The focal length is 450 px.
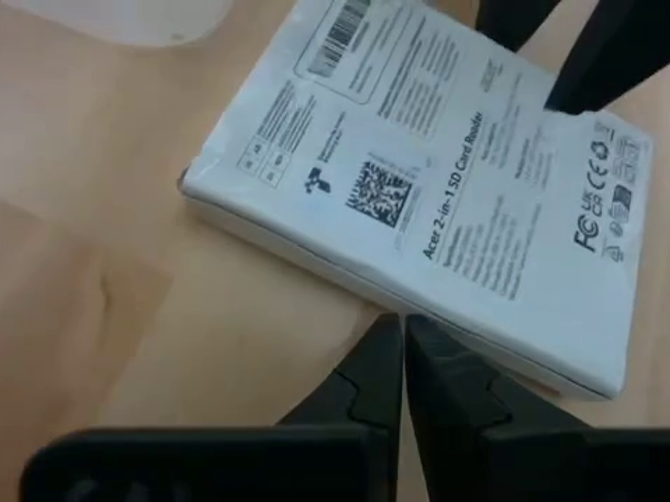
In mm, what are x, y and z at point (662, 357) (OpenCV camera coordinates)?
(101, 33, 132)

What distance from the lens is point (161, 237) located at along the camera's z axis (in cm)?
10.5

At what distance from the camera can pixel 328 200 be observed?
0.103 meters

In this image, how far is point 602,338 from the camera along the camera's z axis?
10.7 centimetres

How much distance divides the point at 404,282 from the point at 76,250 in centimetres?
7.1

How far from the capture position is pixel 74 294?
0.097m

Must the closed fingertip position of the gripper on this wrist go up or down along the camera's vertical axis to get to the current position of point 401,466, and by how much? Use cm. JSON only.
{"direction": "down", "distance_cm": 2.9}

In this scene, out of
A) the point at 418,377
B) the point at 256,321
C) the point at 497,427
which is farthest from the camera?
the point at 256,321

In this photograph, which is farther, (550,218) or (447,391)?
(550,218)

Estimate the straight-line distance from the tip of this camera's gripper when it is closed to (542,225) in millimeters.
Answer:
45

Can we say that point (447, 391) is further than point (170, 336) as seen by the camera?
No

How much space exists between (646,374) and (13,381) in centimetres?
16.1

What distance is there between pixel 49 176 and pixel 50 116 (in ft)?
0.048

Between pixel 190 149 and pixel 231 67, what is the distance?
0.088ft

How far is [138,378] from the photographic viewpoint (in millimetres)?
96

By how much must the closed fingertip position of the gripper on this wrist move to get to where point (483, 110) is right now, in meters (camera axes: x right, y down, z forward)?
(0.023, -0.058, 0.010)

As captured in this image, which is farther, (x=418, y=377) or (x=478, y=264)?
(x=478, y=264)

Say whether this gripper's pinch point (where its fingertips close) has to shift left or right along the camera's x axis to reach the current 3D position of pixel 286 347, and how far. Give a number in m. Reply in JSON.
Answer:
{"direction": "left", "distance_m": 0.028}

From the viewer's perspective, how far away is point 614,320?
11.0cm

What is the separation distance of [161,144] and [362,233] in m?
0.053

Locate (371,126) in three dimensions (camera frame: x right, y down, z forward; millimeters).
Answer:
(9, -31, 111)

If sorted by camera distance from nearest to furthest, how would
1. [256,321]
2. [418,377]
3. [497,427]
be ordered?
[497,427]
[418,377]
[256,321]

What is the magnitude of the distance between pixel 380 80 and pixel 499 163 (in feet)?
0.122

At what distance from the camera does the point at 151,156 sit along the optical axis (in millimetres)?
109

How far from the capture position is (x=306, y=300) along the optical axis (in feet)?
0.359

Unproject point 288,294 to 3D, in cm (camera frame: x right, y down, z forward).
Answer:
(-1.1, 1.0, 10.9)

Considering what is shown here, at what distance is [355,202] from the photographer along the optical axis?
10.4cm
